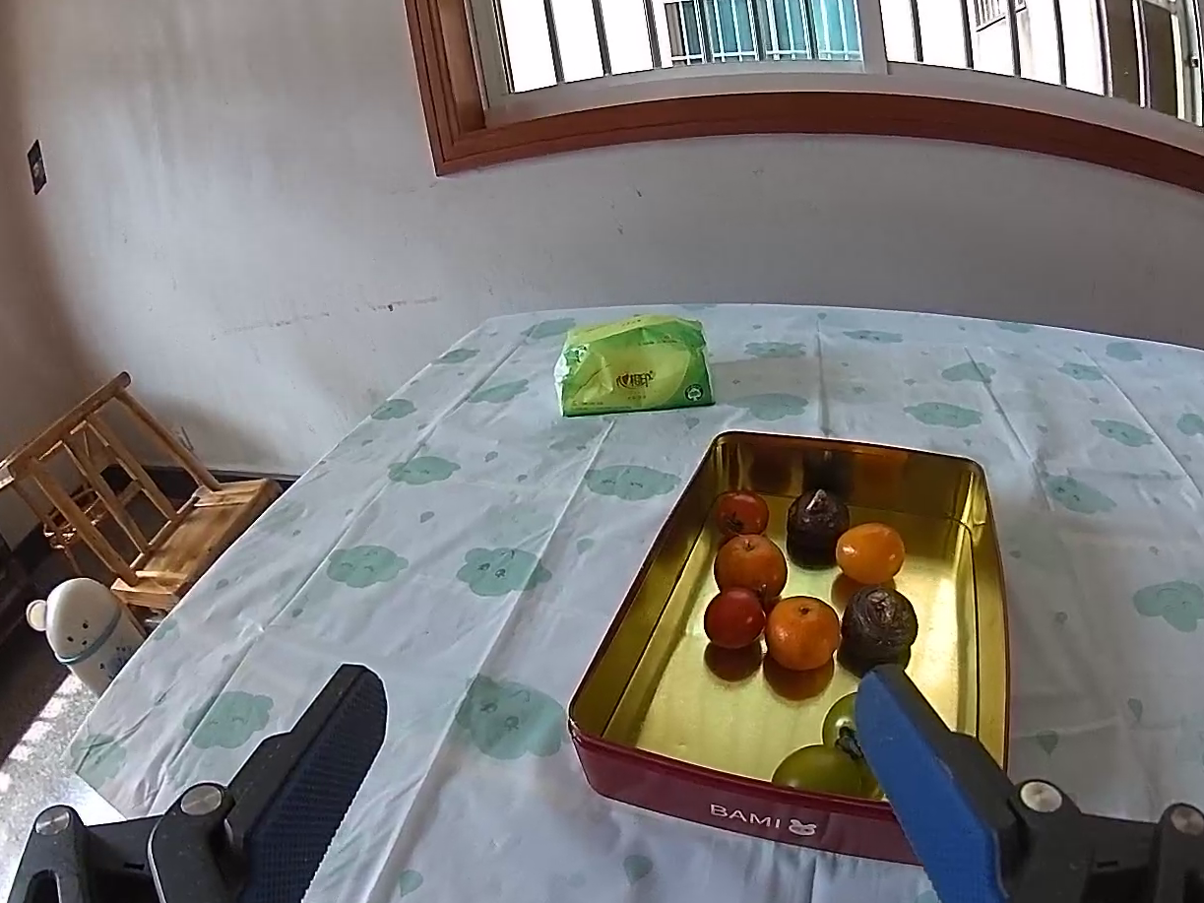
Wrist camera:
If the dark wrinkled fruit located at column 818, row 514 were nudged toward the picture's centre line, which way would it travel, right or left?
Left.

Looking from the camera, on which side of the green tissue pack would you fail to find the dark wrinkled fruit located at column 818, row 514, left or right?
Left.

With focus locked on the green tissue pack, does the green tomato located at column 812, row 768 sit behind the focus or in front of the focus?
In front of the focus.

Scanning the photo from top to bottom, do you reach the green tissue pack after the green tomato located at column 812, row 768?
No.

